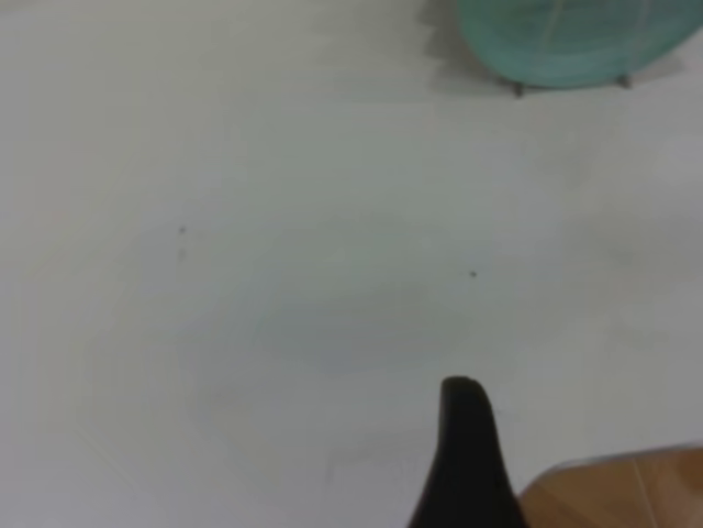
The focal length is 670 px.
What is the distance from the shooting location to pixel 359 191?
0.509 m

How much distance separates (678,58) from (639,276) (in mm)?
205

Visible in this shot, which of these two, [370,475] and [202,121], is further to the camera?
[202,121]

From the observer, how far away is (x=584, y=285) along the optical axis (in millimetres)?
462

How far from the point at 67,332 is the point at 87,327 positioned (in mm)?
14

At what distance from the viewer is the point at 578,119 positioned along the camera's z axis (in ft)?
1.724

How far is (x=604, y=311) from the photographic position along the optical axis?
0.453m

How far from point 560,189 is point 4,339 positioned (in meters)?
0.411

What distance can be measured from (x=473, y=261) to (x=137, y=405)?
0.248m

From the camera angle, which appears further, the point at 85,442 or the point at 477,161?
the point at 477,161

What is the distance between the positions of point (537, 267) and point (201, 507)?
271mm

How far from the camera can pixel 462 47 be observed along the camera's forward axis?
56.8cm

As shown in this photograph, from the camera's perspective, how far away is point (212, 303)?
0.476 m

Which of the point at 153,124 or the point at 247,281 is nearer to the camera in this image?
the point at 247,281

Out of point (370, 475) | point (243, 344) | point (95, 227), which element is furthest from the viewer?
point (95, 227)

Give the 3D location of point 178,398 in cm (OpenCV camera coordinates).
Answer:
(-11.9, 8.4, 44.7)

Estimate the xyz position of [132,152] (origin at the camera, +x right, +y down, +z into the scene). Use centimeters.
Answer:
(-18.1, -9.5, 54.0)

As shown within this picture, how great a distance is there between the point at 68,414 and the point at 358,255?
0.221 m

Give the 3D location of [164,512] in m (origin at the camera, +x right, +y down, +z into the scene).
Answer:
(-0.119, 0.147, 0.416)

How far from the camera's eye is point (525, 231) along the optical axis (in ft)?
1.587

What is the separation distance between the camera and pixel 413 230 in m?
0.491

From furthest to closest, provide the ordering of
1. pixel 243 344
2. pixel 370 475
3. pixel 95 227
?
pixel 95 227
pixel 243 344
pixel 370 475

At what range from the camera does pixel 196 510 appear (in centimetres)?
41.4
